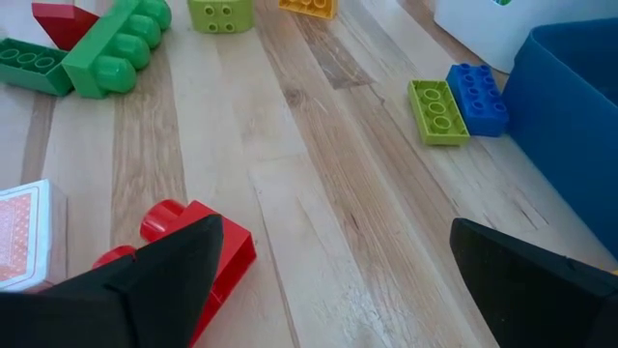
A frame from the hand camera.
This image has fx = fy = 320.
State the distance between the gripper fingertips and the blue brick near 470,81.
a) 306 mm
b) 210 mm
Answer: b
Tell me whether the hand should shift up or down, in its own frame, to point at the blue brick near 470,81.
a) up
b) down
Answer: a
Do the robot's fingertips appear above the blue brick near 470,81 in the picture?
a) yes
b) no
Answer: b
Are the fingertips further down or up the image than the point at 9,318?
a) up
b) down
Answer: a
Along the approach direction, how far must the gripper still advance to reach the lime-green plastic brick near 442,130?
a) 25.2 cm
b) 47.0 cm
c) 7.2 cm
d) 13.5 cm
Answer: d
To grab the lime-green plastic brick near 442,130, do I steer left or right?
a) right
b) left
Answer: a
